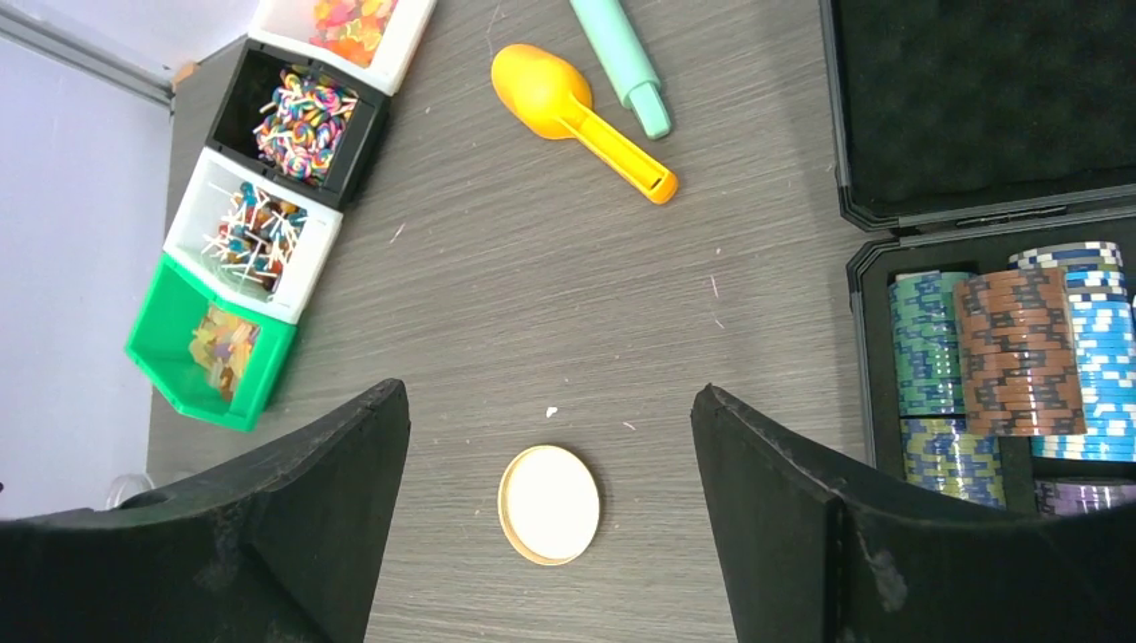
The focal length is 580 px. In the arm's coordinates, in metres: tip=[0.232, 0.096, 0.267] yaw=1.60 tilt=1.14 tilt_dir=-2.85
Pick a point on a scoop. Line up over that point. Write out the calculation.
Scoop: at (541, 87)
Going straight down, the gripper lands at: (754, 425)
Offset right in the picture ~ -0.132 m
Offset up in the picture ~ 0.259 m
Picture right, in the arm's axes = (cos(yaw), sin(yaw)) = (cos(1.60), sin(1.60)) = (-0.029, 1.000)
Picture up, in the arm's axes = (-sin(yaw), cos(yaw)) = (-1.000, -0.029)
Move = offset right * picture right + offset up * picture up = -0.132 * (-0.029, 1.000) + 0.259 * (-1.000, -0.029) = (-0.255, -0.140) m
New position = tip + move = (0.232, 0.096) + (-0.255, -0.140) = (-0.023, -0.044) m
Distance to move = sqrt((-0.255)**2 + (-0.140)**2) = 0.291 m
Lined up before the move (within 0.02 m)? 0.291 >= 0.02, so no
